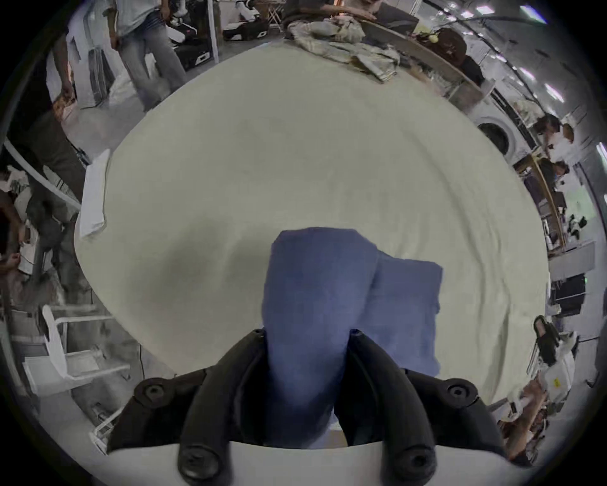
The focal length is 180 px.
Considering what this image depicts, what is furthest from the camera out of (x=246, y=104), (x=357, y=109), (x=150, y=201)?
(x=357, y=109)

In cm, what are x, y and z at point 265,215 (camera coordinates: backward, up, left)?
(-22.2, 3.5, 4.8)

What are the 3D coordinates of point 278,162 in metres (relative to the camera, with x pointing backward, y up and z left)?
(-0.233, 0.113, 0.036)

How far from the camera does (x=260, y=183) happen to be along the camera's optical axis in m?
0.23

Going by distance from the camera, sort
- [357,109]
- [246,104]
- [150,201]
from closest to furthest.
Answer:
[150,201]
[246,104]
[357,109]

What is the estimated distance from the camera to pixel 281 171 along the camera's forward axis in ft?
0.76

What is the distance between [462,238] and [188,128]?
511 mm

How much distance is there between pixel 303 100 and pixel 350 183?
0.620ft

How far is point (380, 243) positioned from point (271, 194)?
155mm

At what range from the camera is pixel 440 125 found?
0.33 m

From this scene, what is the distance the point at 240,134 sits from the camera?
0.23 meters

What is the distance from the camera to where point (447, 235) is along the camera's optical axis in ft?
0.75

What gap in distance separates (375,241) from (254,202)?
16.4 cm

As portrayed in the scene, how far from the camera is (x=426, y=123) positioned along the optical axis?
31.2 cm

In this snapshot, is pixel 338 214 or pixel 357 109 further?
pixel 357 109

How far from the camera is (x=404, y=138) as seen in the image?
0.27 metres

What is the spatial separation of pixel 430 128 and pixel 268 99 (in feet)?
1.23

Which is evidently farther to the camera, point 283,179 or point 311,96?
point 311,96

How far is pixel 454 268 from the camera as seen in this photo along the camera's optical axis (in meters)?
0.22

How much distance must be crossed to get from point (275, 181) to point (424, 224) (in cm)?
22.2

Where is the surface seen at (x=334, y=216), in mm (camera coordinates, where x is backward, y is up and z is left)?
(-224, 34, -38)

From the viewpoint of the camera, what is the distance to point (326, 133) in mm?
238

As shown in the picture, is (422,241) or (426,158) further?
(426,158)
